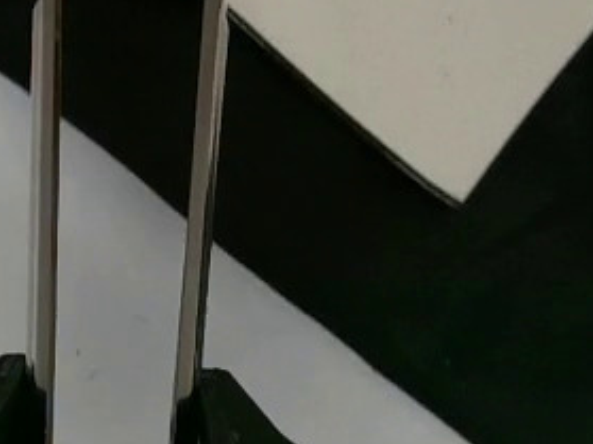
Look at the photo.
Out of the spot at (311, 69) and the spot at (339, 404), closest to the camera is the spot at (311, 69).
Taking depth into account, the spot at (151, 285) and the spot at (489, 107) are 126 mm apart.
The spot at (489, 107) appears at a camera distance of 293 mm.
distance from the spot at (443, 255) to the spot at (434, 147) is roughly 42 mm
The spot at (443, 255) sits 308 mm from the camera.
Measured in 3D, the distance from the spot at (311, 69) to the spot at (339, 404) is 124 mm.
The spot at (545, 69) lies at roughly 298 mm from the camera.
